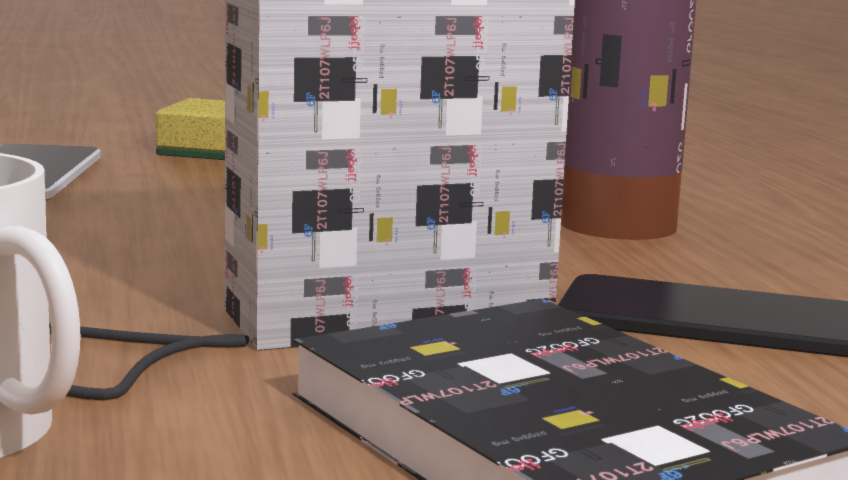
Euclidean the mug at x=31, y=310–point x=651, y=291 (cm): 34.2
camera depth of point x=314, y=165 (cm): 63.3
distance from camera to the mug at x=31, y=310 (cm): 52.1
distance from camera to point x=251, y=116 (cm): 62.9
